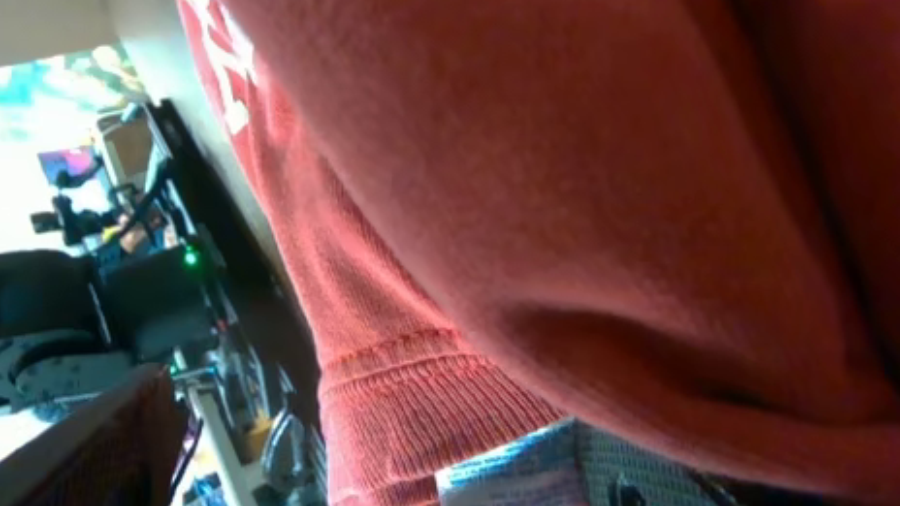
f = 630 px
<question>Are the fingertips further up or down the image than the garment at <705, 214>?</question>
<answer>Down.</answer>
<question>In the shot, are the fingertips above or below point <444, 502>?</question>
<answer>Above.</answer>
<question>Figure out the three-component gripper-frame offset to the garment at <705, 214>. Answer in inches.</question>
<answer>Right 1.4in / up 1.5in / back 0.5in.</answer>
